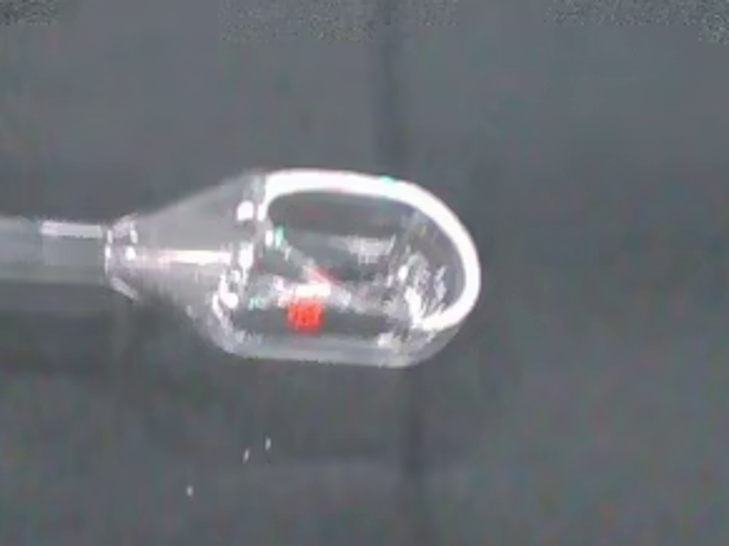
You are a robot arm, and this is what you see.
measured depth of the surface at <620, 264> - 33.2 cm
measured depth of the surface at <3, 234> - 30.2 cm
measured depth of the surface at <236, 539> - 28.0 cm
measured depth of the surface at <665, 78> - 36.6 cm
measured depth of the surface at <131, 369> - 29.7 cm
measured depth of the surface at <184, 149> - 33.1 cm
